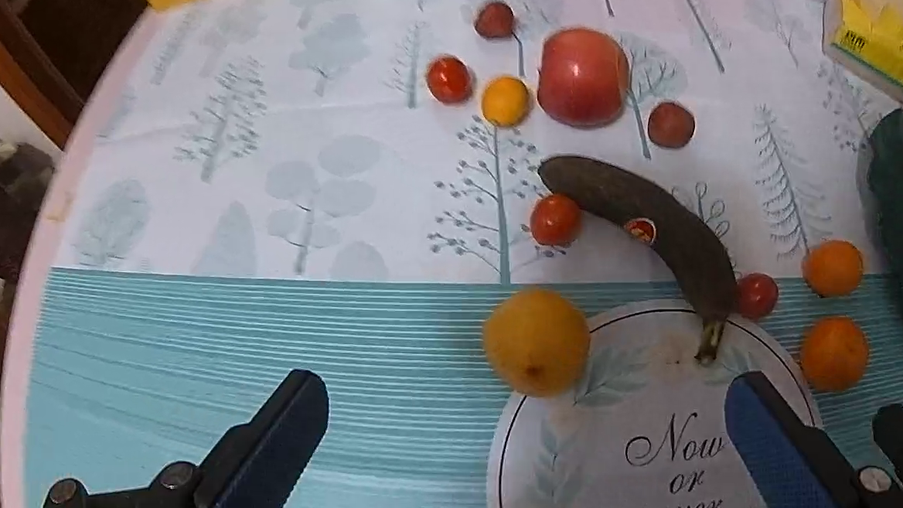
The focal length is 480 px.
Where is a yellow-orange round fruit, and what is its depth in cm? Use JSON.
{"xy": [535, 341], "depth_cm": 21.5}
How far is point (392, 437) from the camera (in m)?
0.236
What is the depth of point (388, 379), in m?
0.250
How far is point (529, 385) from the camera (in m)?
0.220
